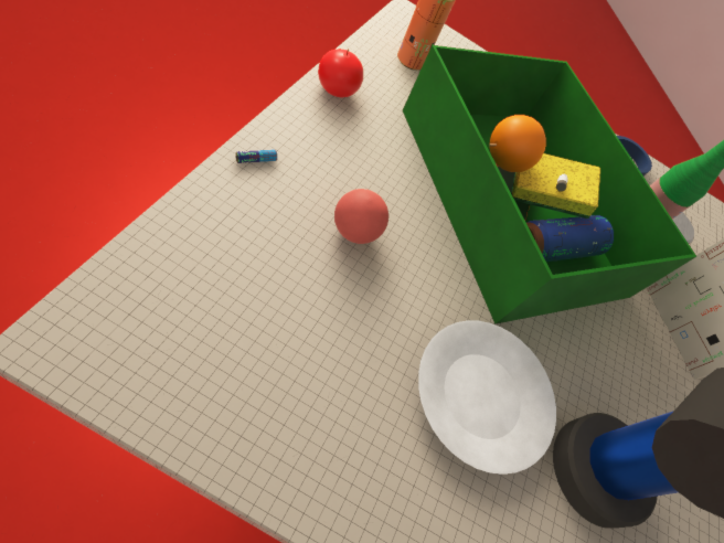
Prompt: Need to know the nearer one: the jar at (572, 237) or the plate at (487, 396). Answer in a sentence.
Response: Of the plate at (487, 396) and the jar at (572, 237), the one nearer the lens is the plate.

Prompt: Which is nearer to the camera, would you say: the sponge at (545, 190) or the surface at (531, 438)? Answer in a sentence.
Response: Between the surface at (531, 438) and the sponge at (545, 190), the nearer to the camera turns out to be the surface at (531, 438).

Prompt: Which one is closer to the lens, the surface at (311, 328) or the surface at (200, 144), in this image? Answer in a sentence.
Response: When the surface at (311, 328) and the surface at (200, 144) are compared by distance to the camera, the closer is the surface at (311, 328).

